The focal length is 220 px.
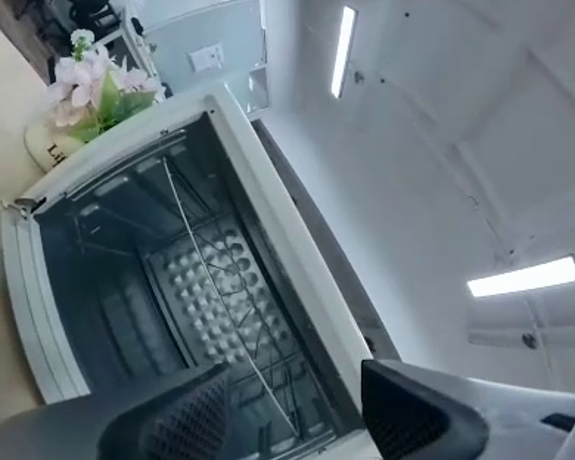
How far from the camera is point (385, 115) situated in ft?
10.460

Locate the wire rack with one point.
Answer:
[211,269]

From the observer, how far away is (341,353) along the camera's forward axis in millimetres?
146

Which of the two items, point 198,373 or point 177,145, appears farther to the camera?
point 177,145

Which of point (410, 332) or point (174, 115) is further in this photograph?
point (410, 332)

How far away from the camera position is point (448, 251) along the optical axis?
293.7 cm

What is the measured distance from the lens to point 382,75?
2878mm

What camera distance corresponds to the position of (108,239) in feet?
0.921

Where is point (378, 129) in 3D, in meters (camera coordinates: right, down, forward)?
(1.492, -1.717, 3.464)

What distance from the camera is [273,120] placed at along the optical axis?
4.196m

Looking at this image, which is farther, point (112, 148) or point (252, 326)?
point (252, 326)

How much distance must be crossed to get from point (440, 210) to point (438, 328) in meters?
1.815

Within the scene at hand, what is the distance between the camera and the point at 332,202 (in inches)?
138.55

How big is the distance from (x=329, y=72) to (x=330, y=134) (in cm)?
110.4

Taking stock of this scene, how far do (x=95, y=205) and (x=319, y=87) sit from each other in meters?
4.405

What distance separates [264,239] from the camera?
0.179 m

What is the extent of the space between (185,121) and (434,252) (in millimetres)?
3847

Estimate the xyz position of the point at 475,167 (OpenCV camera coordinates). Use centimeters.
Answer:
(229.4, -83.4, 223.9)
